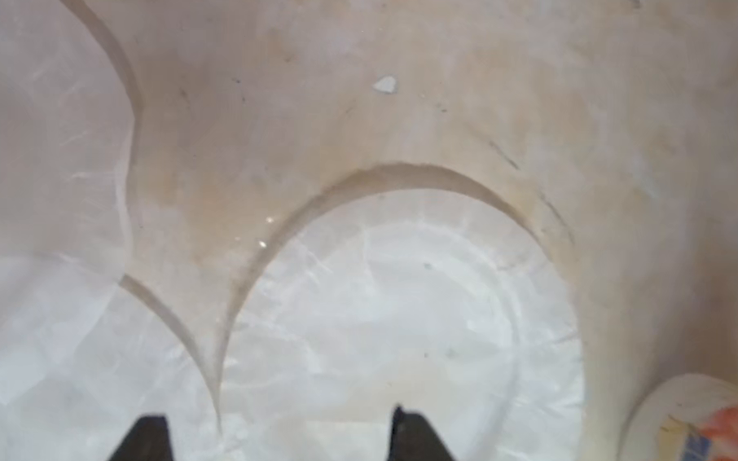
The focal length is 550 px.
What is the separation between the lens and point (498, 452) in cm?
20.7

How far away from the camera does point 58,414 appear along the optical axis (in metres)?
0.151

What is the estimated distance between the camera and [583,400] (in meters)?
0.212

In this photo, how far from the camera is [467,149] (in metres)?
0.189

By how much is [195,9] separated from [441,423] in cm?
14.7

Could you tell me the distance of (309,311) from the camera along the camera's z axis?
0.175 m

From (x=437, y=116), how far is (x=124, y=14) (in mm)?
103

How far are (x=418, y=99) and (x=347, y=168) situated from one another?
3.2 centimetres

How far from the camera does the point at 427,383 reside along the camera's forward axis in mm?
195

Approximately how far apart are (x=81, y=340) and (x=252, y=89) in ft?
0.272

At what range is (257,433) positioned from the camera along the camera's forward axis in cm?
17.4

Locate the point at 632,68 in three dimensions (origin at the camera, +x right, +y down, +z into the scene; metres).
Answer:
(0.092, -0.056, 0.209)

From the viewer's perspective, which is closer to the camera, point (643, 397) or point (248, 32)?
point (248, 32)

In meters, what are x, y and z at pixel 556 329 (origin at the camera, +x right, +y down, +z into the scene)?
(0.060, 0.028, 0.204)

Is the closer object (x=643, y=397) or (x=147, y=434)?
(x=147, y=434)

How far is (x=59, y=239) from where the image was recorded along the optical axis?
142mm

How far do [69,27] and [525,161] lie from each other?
5.93 inches

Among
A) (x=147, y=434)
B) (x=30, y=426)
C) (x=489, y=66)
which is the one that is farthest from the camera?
(x=489, y=66)

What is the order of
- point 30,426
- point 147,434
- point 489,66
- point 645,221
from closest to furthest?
point 147,434 < point 30,426 < point 489,66 < point 645,221

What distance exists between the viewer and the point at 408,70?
177 millimetres

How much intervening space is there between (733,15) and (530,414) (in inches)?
6.21

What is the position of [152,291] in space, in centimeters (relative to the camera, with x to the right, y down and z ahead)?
(-6.4, 1.6, 15.7)

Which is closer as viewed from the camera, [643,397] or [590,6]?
[590,6]
